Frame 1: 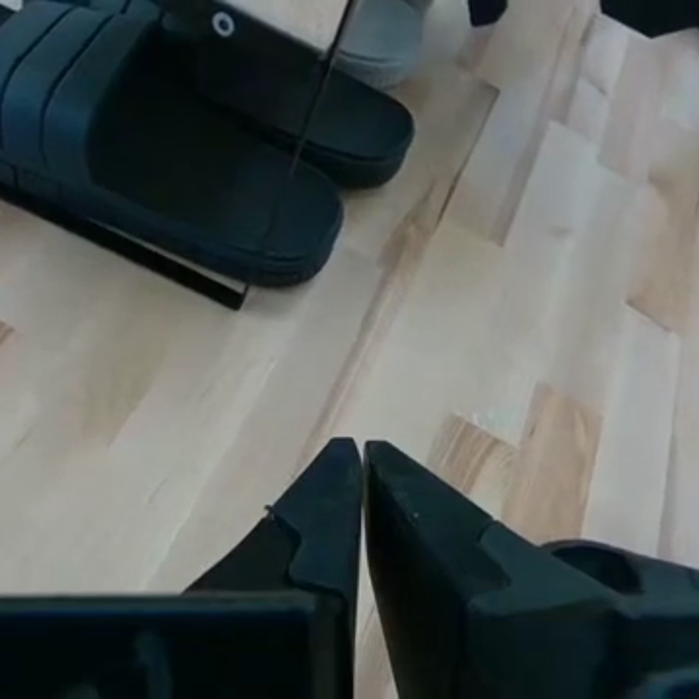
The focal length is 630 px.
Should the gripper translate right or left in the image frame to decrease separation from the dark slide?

left

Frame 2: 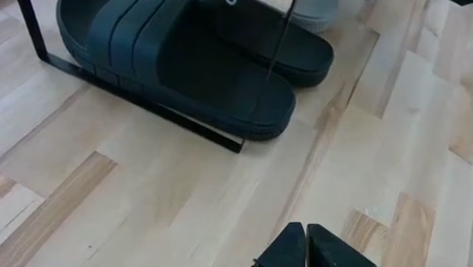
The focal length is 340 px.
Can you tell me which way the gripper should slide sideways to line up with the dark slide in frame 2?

left

